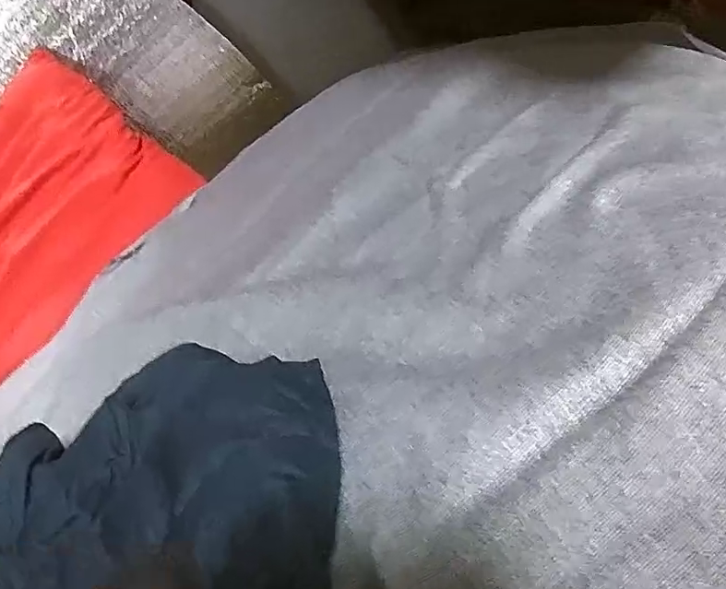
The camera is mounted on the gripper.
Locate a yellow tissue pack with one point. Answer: I don't see the yellow tissue pack anywhere in the frame.
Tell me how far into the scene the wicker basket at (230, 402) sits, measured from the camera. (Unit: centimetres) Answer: I can't spot any wicker basket.
